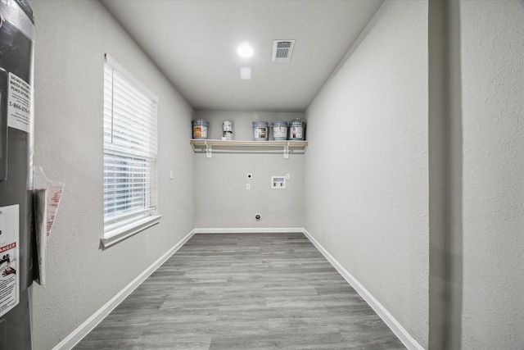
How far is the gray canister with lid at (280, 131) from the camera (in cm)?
366.0
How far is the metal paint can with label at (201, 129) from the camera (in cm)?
357.2
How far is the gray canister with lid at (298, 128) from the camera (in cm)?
368.9
